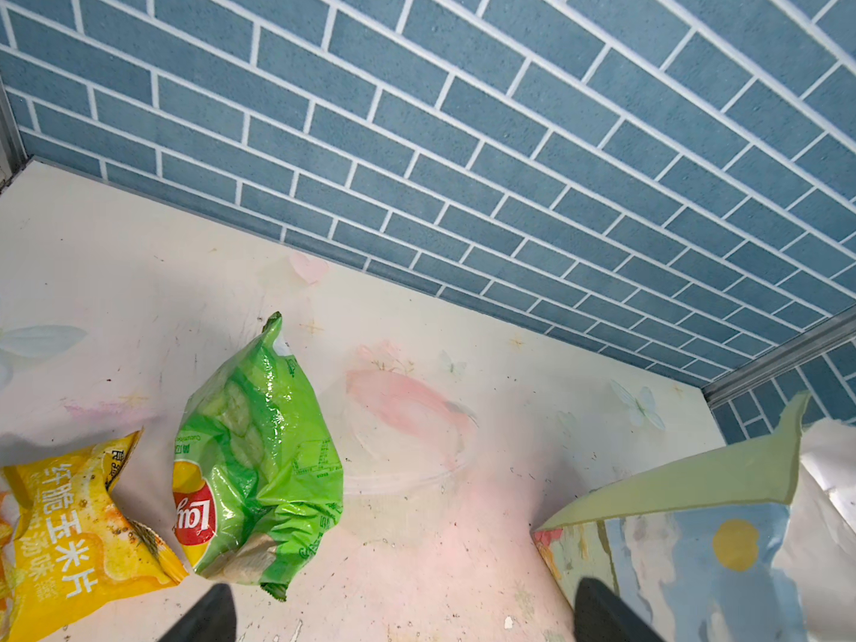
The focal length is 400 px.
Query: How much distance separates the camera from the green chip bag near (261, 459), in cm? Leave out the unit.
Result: 27.3
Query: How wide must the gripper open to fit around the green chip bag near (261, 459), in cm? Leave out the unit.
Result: 12.0
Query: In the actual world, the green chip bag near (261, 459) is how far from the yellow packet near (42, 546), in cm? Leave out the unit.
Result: 13.8
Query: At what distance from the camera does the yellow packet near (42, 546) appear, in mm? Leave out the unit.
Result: 250
